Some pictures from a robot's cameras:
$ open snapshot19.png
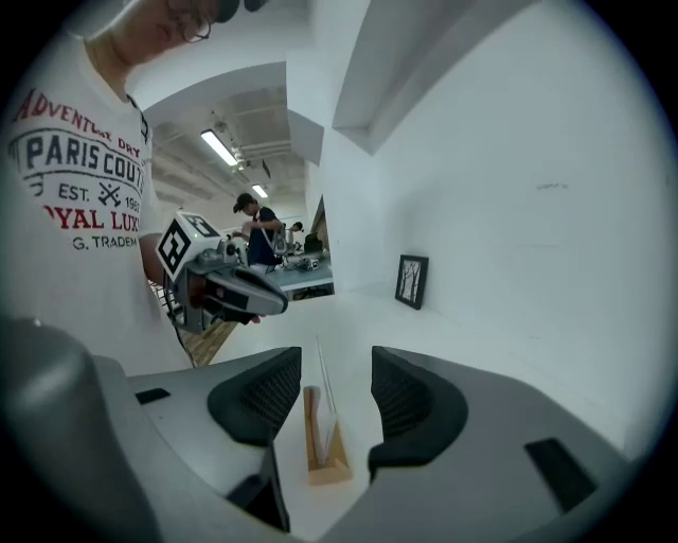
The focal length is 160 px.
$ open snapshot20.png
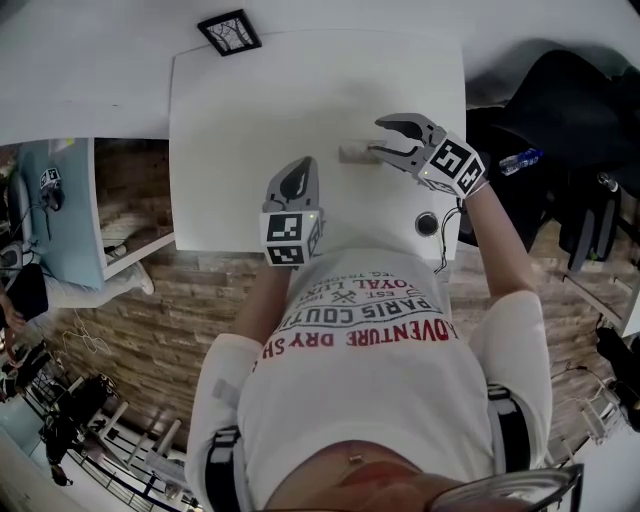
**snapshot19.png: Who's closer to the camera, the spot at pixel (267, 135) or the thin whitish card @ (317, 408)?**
the thin whitish card @ (317, 408)

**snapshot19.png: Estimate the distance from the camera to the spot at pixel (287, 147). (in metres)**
approximately 2.480 m

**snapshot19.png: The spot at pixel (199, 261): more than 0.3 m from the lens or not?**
no

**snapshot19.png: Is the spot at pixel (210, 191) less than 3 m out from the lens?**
no

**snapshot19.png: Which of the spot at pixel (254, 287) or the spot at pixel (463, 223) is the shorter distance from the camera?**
the spot at pixel (254, 287)

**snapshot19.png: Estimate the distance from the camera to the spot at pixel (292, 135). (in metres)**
approximately 0.712 m

